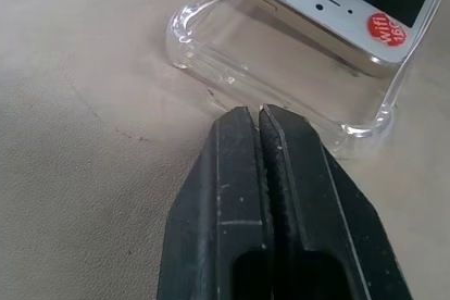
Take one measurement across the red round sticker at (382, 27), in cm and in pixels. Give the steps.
Physical size ≈ 1.0 cm
Edge pixels: (369, 18), (402, 42)
Size in the image = √((402 − 369)² + (42 − 18)²) = 41 px
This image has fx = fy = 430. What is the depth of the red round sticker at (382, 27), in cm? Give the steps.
Distance from the camera = focal length × physical size ÷ size in the image = 430 × 1.0 ÷ 41 = 10.5 cm
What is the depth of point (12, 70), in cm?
10.4
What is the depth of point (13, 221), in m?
0.086
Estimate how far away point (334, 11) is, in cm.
11.0
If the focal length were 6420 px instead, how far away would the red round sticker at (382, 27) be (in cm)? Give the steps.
Distance from the camera = focal length × physical size ÷ size in the image = 6420 × 1.0 ÷ 41 = 156.6 cm
